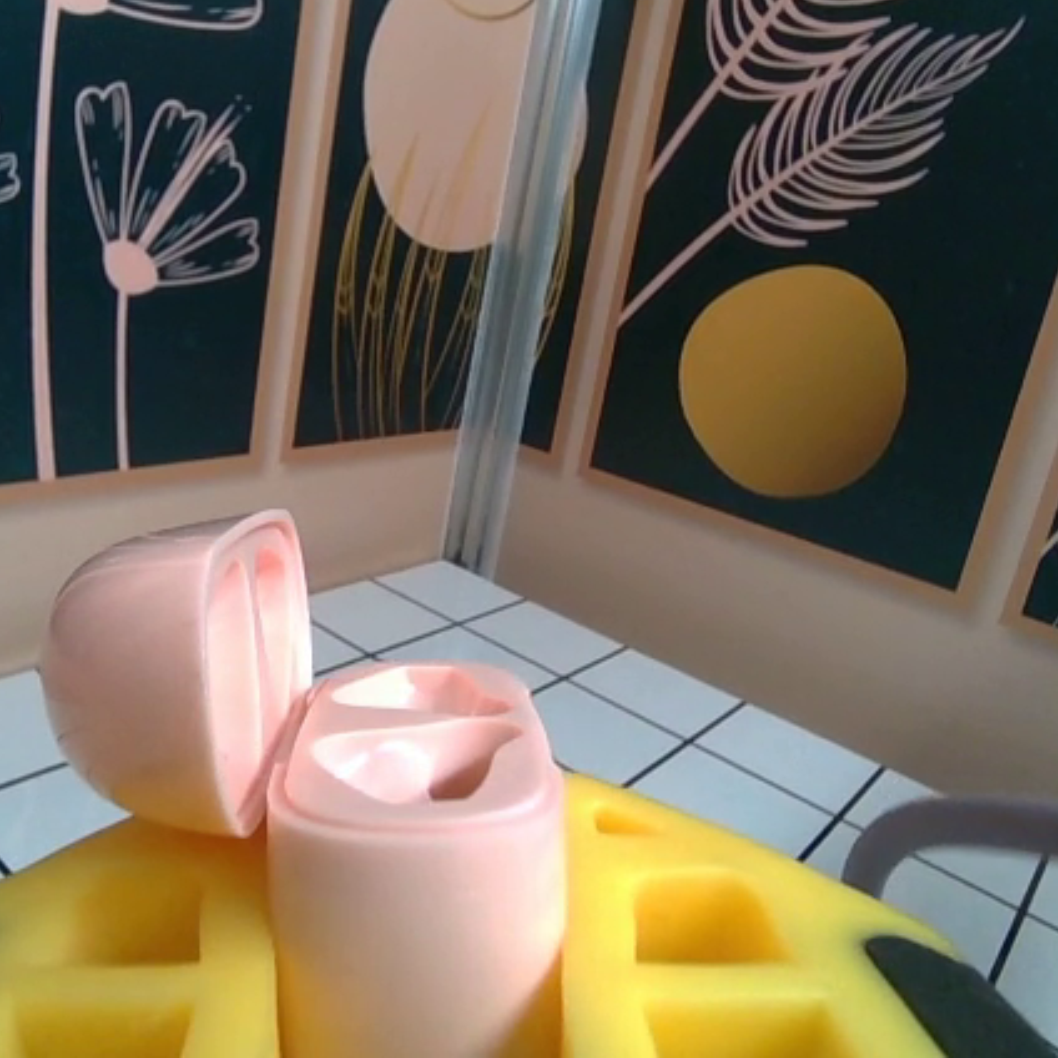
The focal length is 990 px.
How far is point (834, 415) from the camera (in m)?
0.74
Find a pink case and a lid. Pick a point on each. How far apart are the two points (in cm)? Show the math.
Pink case: pixel (415, 847), depth ≈ 6.1 cm
Lid: pixel (178, 660), depth ≈ 6.8 cm
Offset across the image ≈ 1.9 cm
Depth offset = 6.8 − 6.1 = 0.7 cm
Straight-line distance = √(offset across the image² + depth offset²) = √(1.9² + 0.7²) = 2.0 cm
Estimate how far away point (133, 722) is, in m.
0.07
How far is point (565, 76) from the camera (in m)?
0.83
